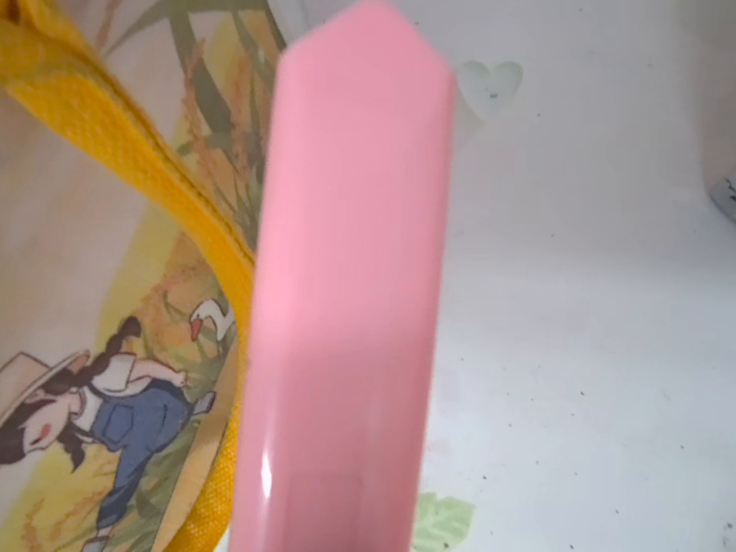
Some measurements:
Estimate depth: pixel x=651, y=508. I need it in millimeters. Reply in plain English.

Looking through the camera, pixel x=651, y=508 is about 255 millimeters away.

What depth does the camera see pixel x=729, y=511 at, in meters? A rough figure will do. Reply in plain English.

The z-distance from the camera to pixel x=729, y=511 is 0.25 meters.

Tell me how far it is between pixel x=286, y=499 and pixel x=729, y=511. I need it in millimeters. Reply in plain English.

distance from pixel x=286, y=499 to pixel x=729, y=511 is roughly 253 millimeters

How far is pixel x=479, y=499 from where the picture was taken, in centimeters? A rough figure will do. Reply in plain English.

The estimated depth of pixel x=479, y=499 from the camera is 26 centimeters.

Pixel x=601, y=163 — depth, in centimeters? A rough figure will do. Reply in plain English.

From where the picture was taken, pixel x=601, y=163 is about 30 centimeters away.

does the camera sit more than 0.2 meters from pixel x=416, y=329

no

